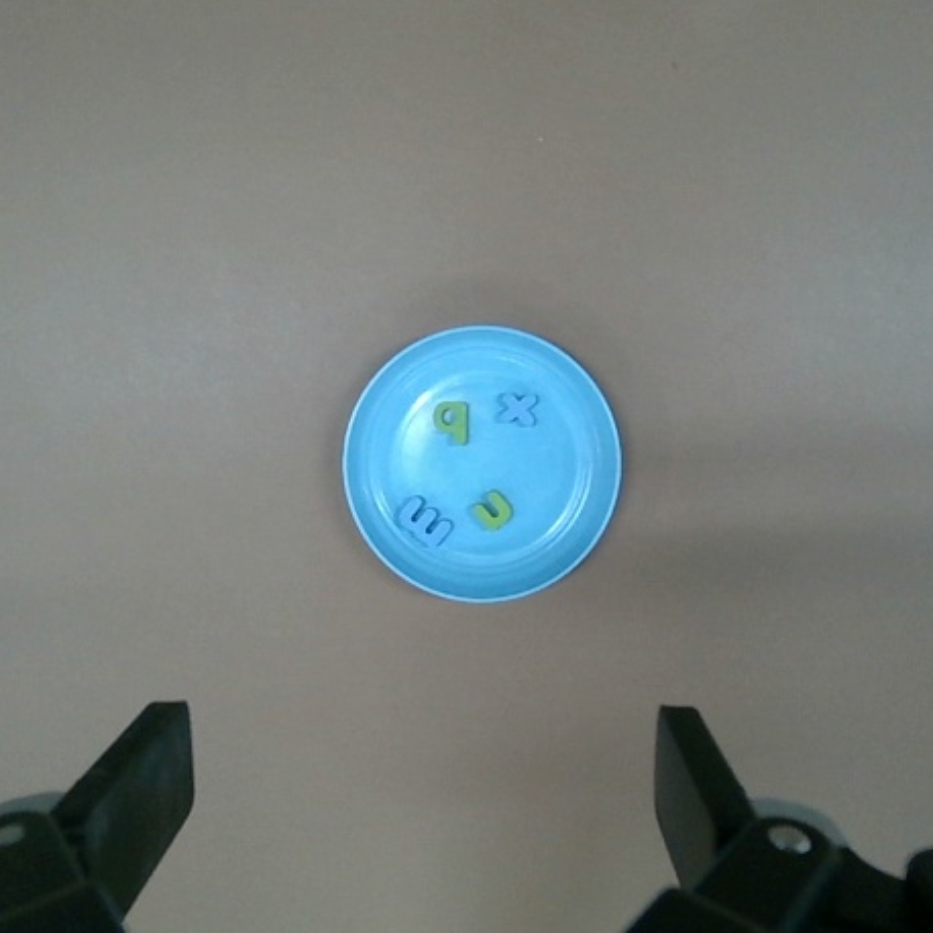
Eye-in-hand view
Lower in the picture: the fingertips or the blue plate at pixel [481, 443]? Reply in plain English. In the picture, the fingertips appear lower than the blue plate at pixel [481, 443].
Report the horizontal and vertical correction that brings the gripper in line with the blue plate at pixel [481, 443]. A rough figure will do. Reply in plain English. To point right at the blue plate at pixel [481, 443], I need to shift 16 mm right and 32 mm up.
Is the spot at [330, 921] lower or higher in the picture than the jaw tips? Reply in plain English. The spot at [330, 921] is lower in the picture.
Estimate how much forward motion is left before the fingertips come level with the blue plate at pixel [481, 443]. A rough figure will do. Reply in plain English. Ignoring sideways offset, the blue plate at pixel [481, 443] is ahead of the fingertips along the gripper's pointing direction by 427 mm.
